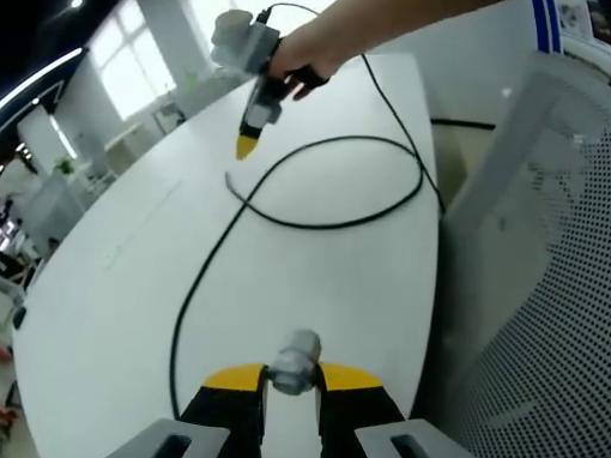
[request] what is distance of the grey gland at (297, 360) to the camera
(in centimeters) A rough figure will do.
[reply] 11 cm.
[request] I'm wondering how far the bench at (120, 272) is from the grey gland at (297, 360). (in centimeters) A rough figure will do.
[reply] 45 cm.
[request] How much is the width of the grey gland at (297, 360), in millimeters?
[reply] 19 mm.
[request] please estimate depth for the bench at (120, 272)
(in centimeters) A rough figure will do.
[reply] 41 cm.
